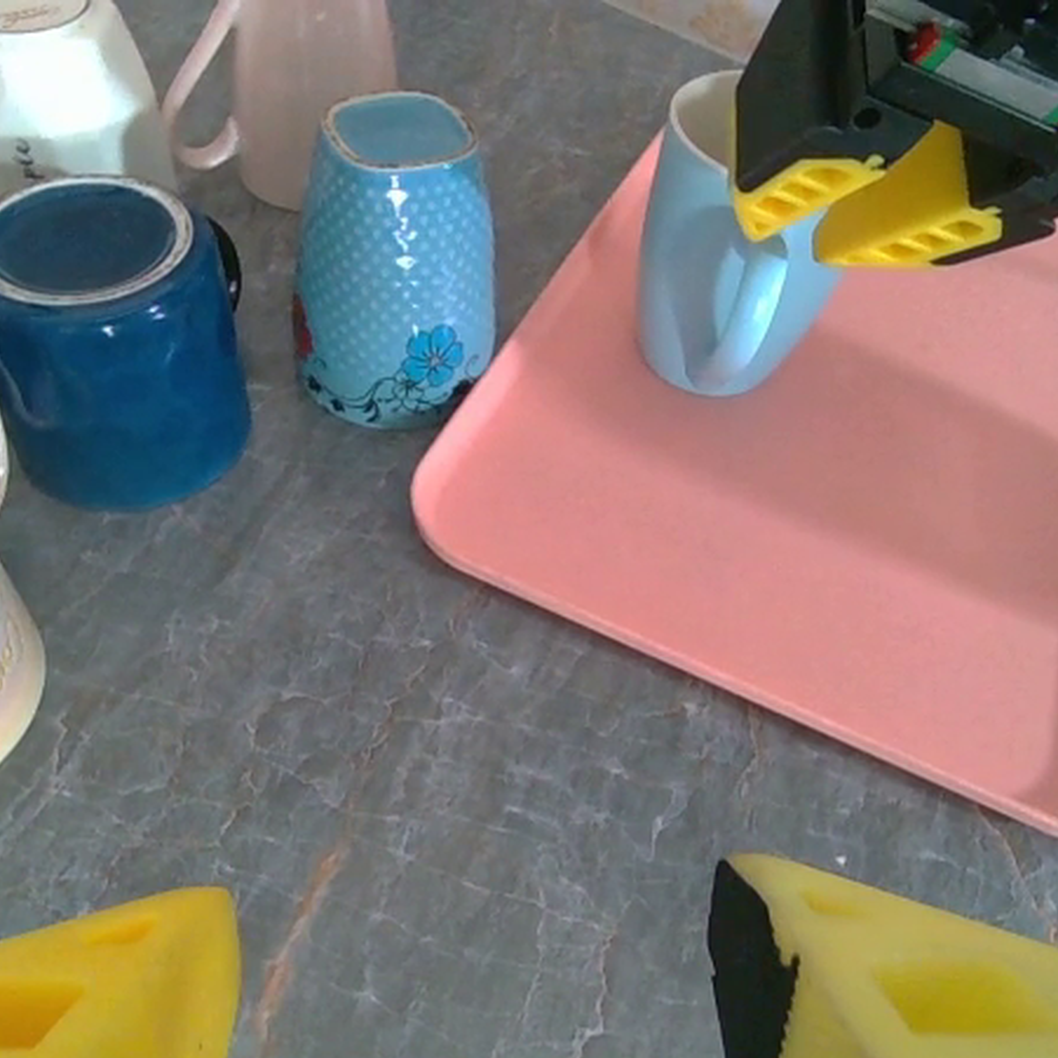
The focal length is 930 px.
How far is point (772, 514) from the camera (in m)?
0.36
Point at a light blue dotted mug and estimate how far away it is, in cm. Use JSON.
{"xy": [395, 329], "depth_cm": 33.4}
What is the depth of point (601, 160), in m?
0.50
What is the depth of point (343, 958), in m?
0.25
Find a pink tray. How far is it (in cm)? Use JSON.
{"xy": [911, 545], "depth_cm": 35.3}
